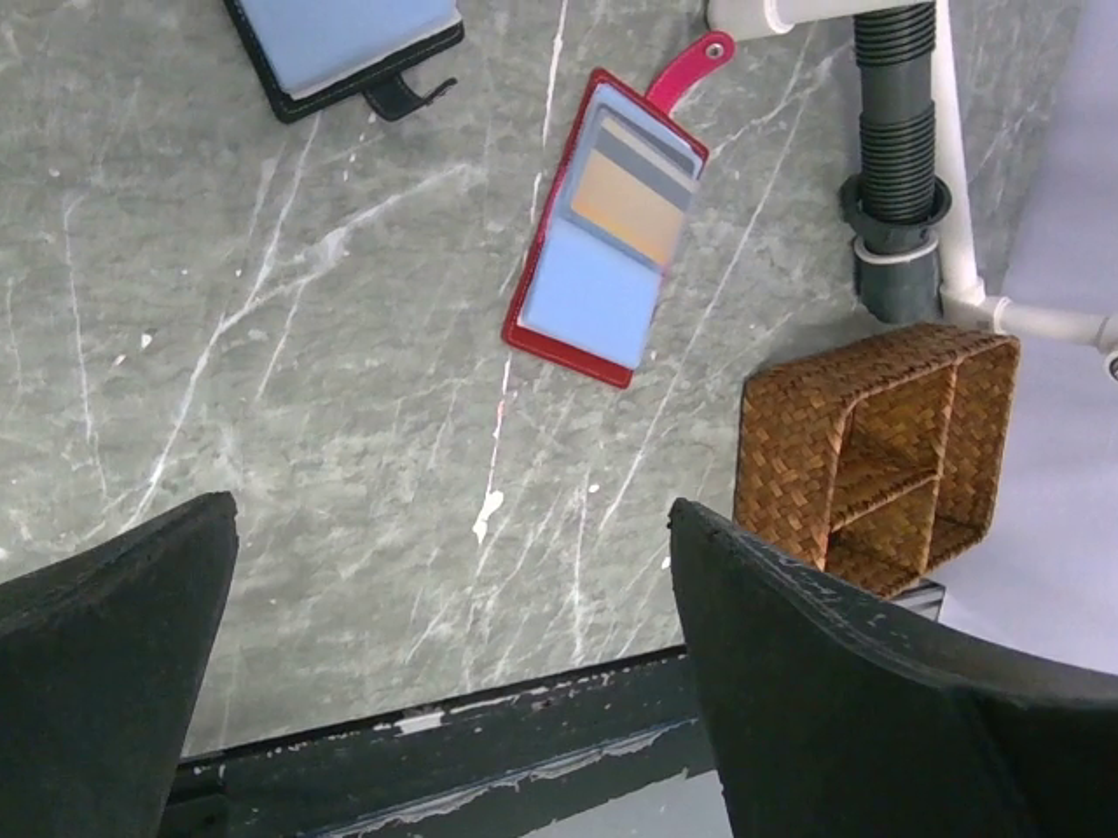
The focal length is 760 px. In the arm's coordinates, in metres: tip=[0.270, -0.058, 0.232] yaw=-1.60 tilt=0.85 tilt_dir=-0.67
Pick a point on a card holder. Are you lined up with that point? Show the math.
Card holder: at (299, 96)
Spot straight below the gripper: (179, 360)
Error right in the image ≈ 0.055 m
Error up in the image ≈ 0.112 m
Image right, in the arm's axes = (cos(yaw), sin(yaw)) = (cos(-1.60), sin(-1.60)) = (-0.029, -1.000)
Image up, in the arm's axes = (-sin(yaw), cos(yaw)) = (1.000, -0.029)
Move = error right · image right + error up · image up = 0.055 · (-0.029, -1.000) + 0.112 · (1.000, -0.029) = (0.110, -0.058) m
New position = tip + move = (0.270, -0.058) + (0.110, -0.058) = (0.380, -0.116) m
Length of the move = √(0.110² + (-0.058)²) = 0.124 m
Lined up (within 0.02 m)? 0.124 ≥ 0.02, so no
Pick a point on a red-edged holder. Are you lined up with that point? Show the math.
Red-edged holder: at (706, 56)
Spot straight below the gripper: (179, 360)
Error right in the image ≈ 0.286 m
Error up in the image ≈ 0.154 m
Image right, in the arm's axes = (cos(yaw), sin(yaw)) = (cos(-1.60), sin(-1.60)) = (-0.029, -1.000)
Image up, in the arm's axes = (-sin(yaw), cos(yaw)) = (1.000, -0.029)
Move = error right · image right + error up · image up = 0.286 · (-0.029, -1.000) + 0.154 · (1.000, -0.029) = (0.146, -0.290) m
New position = tip + move = (0.270, -0.058) + (0.146, -0.290) = (0.416, -0.348) m
Length of the move = √(0.146² + (-0.290)²) = 0.325 m
Lined up (within 0.02 m)? 0.325 ≥ 0.02, so no
